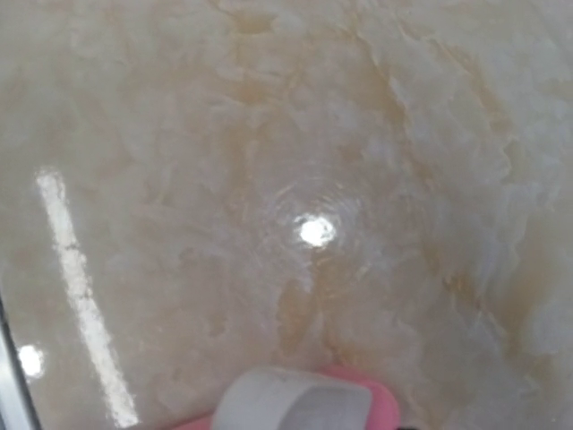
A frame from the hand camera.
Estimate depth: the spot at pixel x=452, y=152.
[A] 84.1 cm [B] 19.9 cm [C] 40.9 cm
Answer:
[B]
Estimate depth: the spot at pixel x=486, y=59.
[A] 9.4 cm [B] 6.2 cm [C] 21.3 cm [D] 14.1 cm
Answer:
[C]
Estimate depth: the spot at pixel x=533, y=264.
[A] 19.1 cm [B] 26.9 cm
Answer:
[A]
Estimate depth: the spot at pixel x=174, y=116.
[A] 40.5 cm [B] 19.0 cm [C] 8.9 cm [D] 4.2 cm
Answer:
[B]
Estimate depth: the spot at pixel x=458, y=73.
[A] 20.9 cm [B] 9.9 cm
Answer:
[A]
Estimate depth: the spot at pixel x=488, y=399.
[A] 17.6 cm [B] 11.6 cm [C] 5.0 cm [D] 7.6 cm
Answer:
[A]
